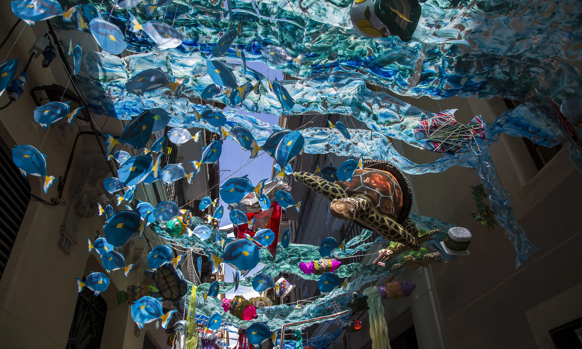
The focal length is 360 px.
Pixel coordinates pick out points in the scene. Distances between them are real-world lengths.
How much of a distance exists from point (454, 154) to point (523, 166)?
1316 mm

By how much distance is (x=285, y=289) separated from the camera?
35.9ft

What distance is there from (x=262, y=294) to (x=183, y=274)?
351 centimetres

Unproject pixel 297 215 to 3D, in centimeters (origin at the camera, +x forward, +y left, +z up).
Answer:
(2203, -40, -251)

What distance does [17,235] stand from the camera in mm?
3987

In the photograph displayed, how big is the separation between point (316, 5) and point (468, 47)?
1.53m

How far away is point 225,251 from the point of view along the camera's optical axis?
4132mm

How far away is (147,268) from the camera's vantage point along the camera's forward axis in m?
8.09

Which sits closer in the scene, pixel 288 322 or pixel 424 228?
pixel 424 228

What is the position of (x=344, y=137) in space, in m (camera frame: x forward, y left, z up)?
(4.96, -0.73, 0.51)

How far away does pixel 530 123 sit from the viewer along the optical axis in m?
3.95

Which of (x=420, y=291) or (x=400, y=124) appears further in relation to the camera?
(x=420, y=291)

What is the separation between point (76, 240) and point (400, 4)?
5075mm

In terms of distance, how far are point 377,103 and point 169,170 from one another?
2742 millimetres

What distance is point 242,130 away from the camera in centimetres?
433

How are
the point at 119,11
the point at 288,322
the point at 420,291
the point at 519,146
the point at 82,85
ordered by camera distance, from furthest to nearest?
the point at 288,322, the point at 420,291, the point at 519,146, the point at 82,85, the point at 119,11

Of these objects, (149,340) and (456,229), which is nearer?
(456,229)

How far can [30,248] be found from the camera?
4.03m

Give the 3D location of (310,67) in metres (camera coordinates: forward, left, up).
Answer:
(3.70, -0.20, 1.10)

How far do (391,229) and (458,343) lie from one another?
2.76m

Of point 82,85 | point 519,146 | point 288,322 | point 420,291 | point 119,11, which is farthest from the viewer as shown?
point 288,322

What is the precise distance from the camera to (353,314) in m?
8.43

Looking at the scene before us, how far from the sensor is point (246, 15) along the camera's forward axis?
10.9 ft
